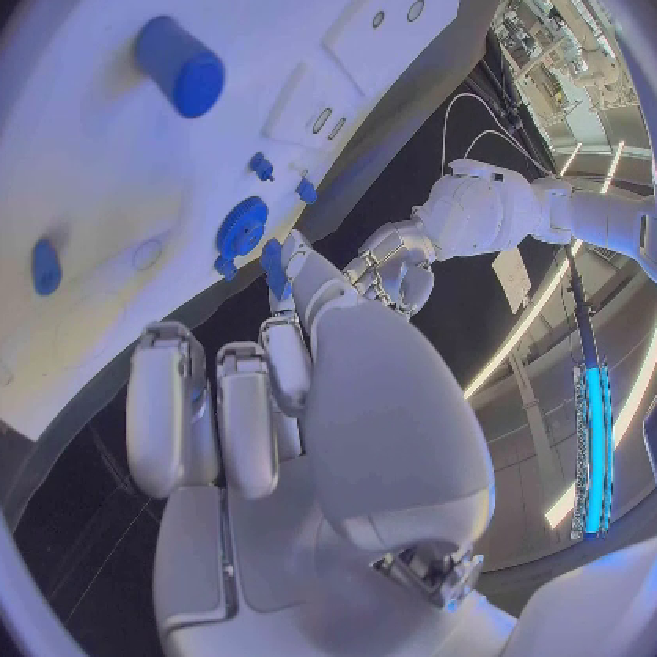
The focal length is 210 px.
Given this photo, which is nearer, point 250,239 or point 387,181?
point 250,239

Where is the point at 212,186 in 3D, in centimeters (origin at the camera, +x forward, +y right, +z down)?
(13.2, -8.7, -8.5)

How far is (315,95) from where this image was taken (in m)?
0.131

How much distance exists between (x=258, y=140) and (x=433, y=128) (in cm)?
69.5

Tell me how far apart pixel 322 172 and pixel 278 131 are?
0.156 metres

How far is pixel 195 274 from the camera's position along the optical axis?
0.656 ft

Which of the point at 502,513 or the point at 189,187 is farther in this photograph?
the point at 502,513

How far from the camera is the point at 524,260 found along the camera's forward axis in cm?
88.5

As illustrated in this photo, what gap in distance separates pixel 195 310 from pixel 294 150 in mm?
208

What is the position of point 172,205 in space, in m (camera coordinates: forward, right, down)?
(0.107, -0.102, -0.063)

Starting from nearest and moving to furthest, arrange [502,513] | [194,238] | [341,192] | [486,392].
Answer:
[194,238] → [341,192] → [502,513] → [486,392]

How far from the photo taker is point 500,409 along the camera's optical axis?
91.10 inches

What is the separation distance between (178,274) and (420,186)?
2.358ft

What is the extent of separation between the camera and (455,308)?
0.977 meters

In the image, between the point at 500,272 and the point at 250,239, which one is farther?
the point at 500,272

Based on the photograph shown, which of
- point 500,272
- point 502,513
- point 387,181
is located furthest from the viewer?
point 502,513

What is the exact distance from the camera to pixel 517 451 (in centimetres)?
182.4

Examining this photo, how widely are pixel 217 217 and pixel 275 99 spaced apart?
0.316ft

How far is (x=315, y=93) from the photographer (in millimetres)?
130

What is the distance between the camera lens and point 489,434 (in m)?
2.265

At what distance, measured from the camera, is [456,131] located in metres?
0.510

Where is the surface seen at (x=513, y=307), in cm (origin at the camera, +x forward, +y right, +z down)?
(93.4, 105.6, -9.6)

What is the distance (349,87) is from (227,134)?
0.418 feet
